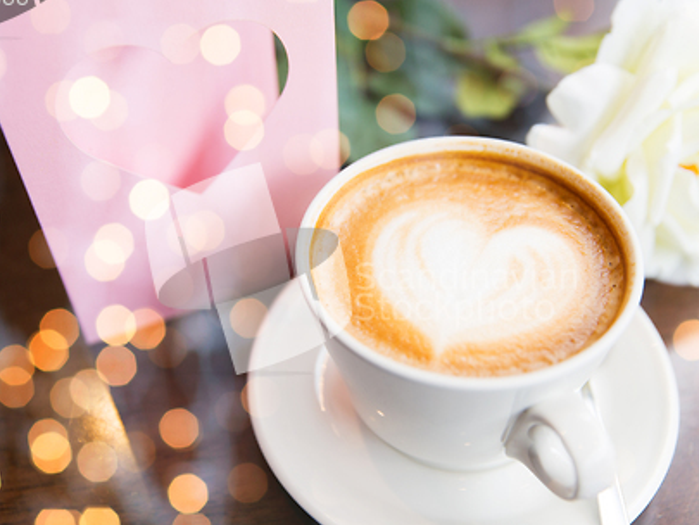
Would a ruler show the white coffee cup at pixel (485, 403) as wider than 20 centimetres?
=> no
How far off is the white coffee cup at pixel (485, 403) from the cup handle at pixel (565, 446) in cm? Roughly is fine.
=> about 2 centimetres
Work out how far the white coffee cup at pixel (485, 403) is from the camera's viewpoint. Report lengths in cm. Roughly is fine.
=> about 21 centimetres
